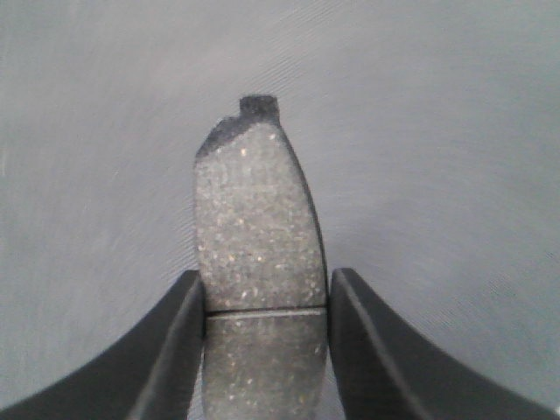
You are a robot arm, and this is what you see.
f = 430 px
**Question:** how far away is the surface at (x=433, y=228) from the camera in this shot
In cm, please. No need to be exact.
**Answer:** Roughly 27 centimeters.

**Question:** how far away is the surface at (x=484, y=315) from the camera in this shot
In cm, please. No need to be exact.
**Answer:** Roughly 26 centimeters.

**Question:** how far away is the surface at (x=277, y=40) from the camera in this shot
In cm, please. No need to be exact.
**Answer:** Roughly 29 centimeters.

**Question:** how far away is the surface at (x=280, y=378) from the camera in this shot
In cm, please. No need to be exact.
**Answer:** Roughly 12 centimeters.

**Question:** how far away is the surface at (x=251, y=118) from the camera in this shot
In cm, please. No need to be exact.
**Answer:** Roughly 13 centimeters.

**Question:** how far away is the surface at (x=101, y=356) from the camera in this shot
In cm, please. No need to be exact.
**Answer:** Roughly 7 centimeters.

